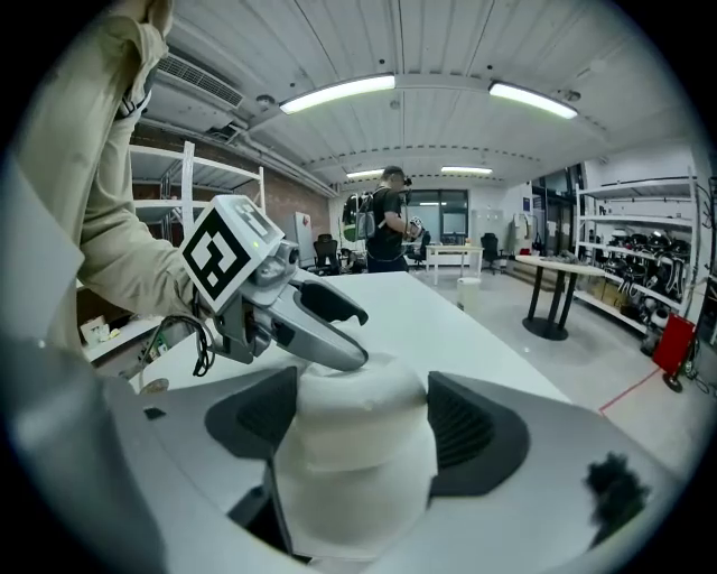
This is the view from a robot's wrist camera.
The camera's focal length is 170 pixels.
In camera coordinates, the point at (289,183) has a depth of 10.5ft.
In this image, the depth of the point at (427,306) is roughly 1.3ft.
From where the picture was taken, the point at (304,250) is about 9.6ft away.
